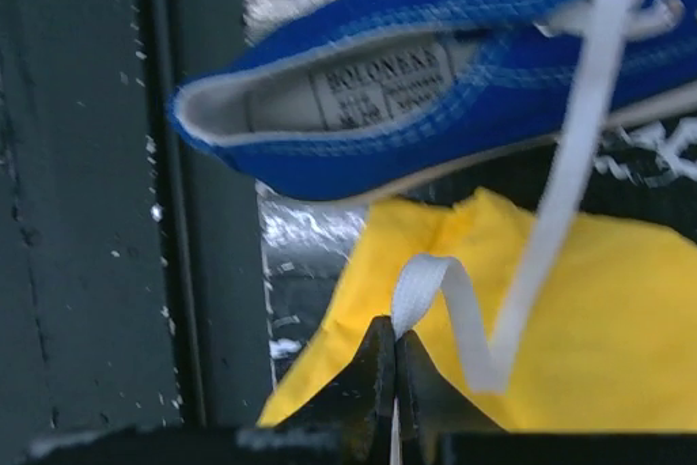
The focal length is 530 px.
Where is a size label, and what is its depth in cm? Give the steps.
Position in the image: (367, 91)
Opposite edges: (318, 104), (451, 68)
Size in the image = sqrt((451 - 318)^2 + (104 - 68)^2) = 138 px
Real size: about 4.8 cm
Depth = focal length * real size / size in the image = 530 * 4.8 / 138 = 18.4 cm
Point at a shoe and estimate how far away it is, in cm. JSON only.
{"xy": [483, 48], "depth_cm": 14.5}
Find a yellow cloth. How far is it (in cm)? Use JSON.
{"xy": [655, 333], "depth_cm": 19.4}
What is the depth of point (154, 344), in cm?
23.4
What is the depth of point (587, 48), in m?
0.14
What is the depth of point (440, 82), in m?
0.19
